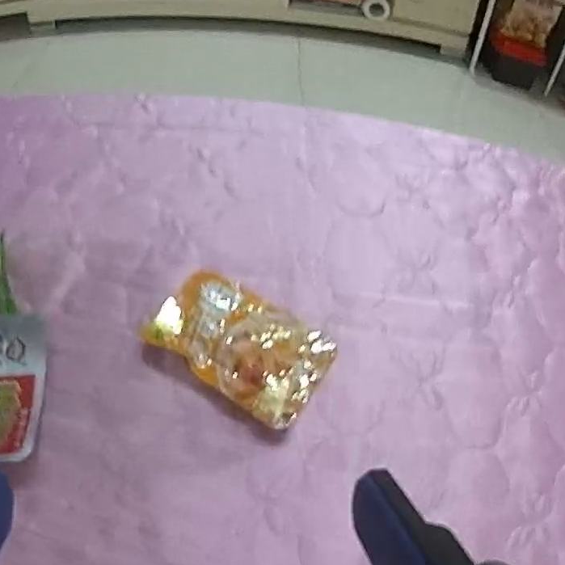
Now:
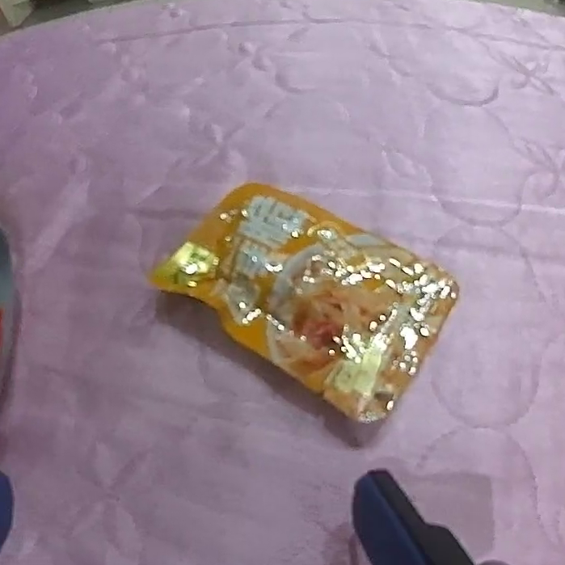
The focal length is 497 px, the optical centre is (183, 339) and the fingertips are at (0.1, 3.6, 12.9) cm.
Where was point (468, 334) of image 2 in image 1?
[342, 379]
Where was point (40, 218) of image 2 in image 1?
[47, 277]
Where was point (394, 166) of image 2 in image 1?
[301, 265]
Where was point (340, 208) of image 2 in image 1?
[264, 293]
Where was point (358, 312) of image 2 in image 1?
[273, 363]
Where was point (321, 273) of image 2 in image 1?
[250, 338]
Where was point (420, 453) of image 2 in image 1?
[310, 448]
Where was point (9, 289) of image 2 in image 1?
[41, 360]
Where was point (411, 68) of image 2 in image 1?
[324, 184]
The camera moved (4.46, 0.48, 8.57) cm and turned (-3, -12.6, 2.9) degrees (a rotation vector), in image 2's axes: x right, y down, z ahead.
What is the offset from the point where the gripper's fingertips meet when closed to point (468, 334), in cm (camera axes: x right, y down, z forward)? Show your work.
Match in image 1: (342, 379)
Lens distortion: too large to triangulate
Estimated depth ≈ 13.5 cm
Right of the camera ≈ 8.8 cm
Down from the camera ≈ -0.1 cm
From the fingertips = (right, down, depth) − fingertips = (8.8, -0.1, 13.5) − (0.1, 3.6, 12.9) = (8.7, -3.7, 0.6) cm
Would the fingertips close on that exact spot? no
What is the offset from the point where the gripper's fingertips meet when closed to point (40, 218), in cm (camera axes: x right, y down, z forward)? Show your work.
Match in image 1: (47, 277)
Lens distortion: small
With the camera's turn undone = (47, 277) rotated by (3, 12.6, -2.9) degrees = (155, 257)
Parallax in x = 155 − 40 = 115 px
Pixels from centre = 155 − 183 = -28 px
Depth = (focal length × move right − pixels from centre × move ahead) / parallax = (497 × 4.46 − (-28) × 8.57) / 115 = (2216.62 − (-239.96)) / 115 = 2456.58 / 115 = 21.4 cm
Right of the camera ≈ -6.5 cm
Down from the camera ≈ -5.5 cm
From the fingertips = (right, down, depth) − fingertips = (-6.5, -5.5, 21.4) − (0.1, 3.6, 12.9) = (-6.6, -9.1, 8.5) cm
Would the fingertips close on that exact spot? no
